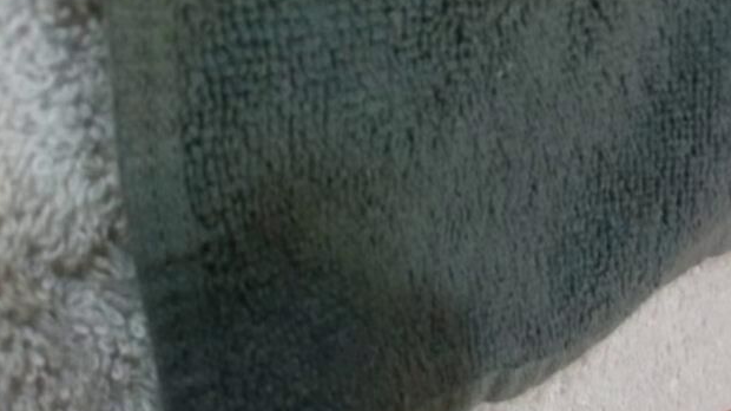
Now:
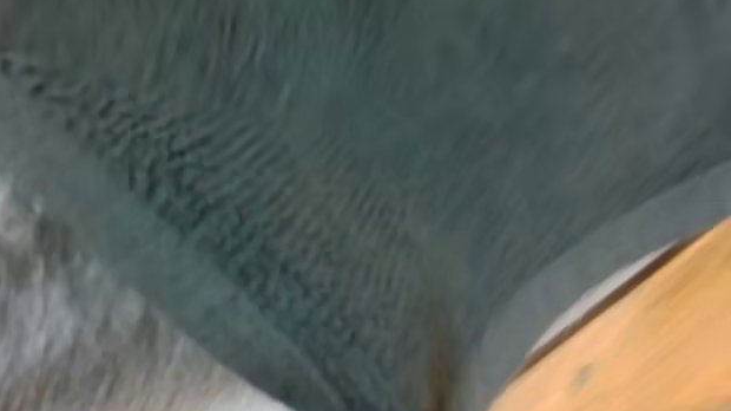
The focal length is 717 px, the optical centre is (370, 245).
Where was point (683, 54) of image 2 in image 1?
out of view
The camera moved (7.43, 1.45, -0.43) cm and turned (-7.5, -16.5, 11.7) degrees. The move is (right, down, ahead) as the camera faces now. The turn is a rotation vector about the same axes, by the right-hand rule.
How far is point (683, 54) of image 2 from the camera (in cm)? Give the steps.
Match in image 1: out of view, so can't triangulate
Estimated depth ≈ 14.1 cm
